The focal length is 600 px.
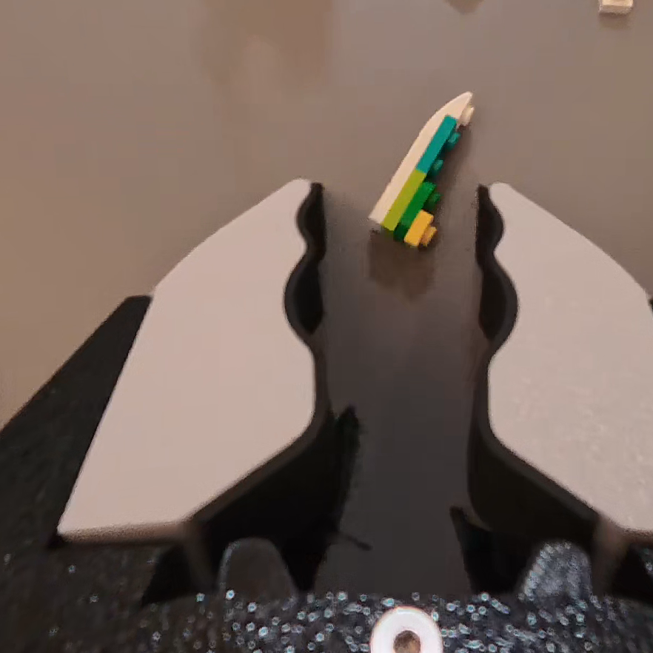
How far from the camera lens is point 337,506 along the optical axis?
13.7 centimetres

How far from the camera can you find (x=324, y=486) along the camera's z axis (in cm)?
8.2

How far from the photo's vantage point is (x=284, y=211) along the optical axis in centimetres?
11.4

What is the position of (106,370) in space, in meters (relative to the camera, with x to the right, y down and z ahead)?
(-0.029, 0.005, 0.086)

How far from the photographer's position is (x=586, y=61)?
0.141 meters

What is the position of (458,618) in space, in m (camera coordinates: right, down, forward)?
(0.012, 0.024, 0.055)

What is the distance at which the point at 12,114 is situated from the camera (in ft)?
0.517

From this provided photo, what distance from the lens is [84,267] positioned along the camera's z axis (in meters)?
0.151

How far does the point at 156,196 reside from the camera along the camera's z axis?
151 mm

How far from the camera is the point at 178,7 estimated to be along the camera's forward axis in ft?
0.513

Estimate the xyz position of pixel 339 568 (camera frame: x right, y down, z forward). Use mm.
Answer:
(4, 49, 136)

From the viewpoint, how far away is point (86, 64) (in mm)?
157
